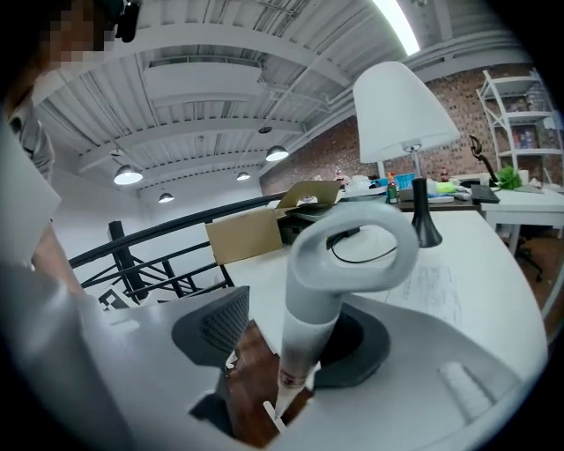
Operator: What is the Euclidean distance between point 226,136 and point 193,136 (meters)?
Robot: 0.894 m.
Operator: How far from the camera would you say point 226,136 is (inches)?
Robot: 123.6 in.
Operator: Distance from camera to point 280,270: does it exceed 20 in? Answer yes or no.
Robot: No.
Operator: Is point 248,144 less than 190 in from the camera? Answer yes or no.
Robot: Yes.
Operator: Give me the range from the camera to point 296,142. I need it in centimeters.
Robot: 366.6 cm.
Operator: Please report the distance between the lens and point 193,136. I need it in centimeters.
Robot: 261.3 cm.
